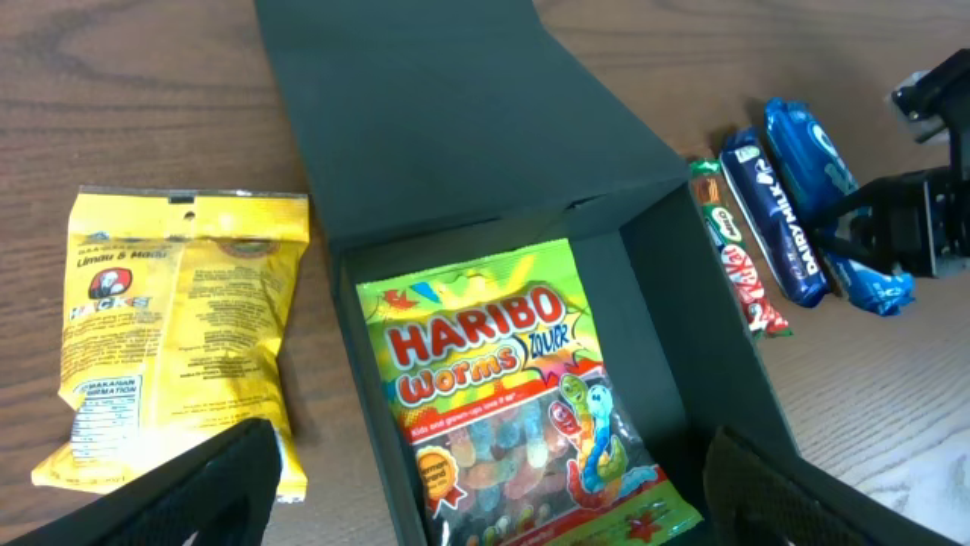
For the fingertips to be even with the yellow packet seen at (184, 257), the arm must advance 5.8 inches.
To line the gripper up with the yellow packet seen at (184, 257), it needs to move 5.9 inches to the left.
